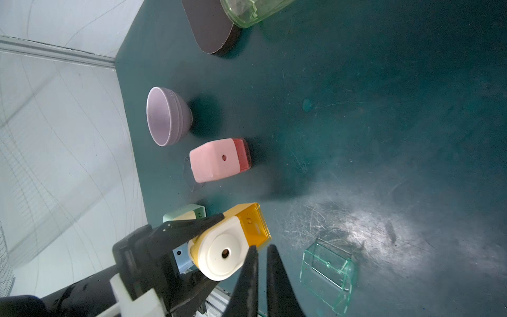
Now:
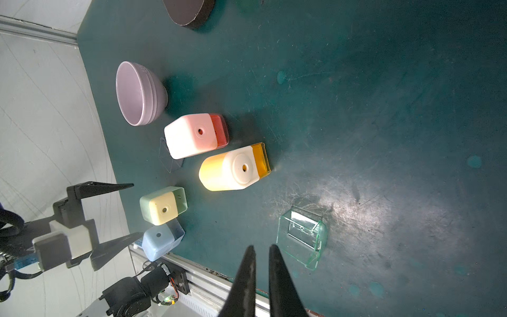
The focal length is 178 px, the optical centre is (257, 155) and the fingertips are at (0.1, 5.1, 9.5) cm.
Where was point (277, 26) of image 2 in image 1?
[304, 54]
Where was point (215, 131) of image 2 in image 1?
[238, 156]
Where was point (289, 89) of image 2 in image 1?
[315, 118]
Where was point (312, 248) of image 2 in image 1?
[340, 287]
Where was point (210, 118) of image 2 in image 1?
[234, 144]
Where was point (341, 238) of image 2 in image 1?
[374, 281]
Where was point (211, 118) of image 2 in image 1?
[235, 144]
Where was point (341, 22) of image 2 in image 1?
[374, 51]
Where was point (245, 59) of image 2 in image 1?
[270, 86]
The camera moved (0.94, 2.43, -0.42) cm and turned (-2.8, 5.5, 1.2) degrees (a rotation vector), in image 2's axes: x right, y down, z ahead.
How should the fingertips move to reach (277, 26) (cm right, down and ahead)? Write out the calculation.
Match in image 1: (304, 54)
Lens distortion: small, but non-square pixels can throw off triangulation
Depth by eye: about 23.4 cm
Right of the camera: about 2.7 cm
Down from the camera: about -15.9 cm
Offset = (right, down, depth) - fingertips = (2.7, -15.9, 23.4) - (0.1, 5.1, 9.5) = (2.6, -21.0, 13.9) cm
Would the fingertips close on that exact spot? no
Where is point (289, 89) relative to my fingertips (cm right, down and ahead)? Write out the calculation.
Match in image 1: (315, 118)
Lens distortion: small, but non-square pixels can throw off triangulation
Depth by eye: about 24.0 cm
Right of the camera: about 4.4 cm
Down from the camera: about -8.3 cm
Offset = (right, down, depth) - fingertips = (4.4, -8.3, 24.0) - (0.1, 5.1, 9.5) = (4.3, -13.4, 14.5) cm
Would the fingertips close on that exact spot? no
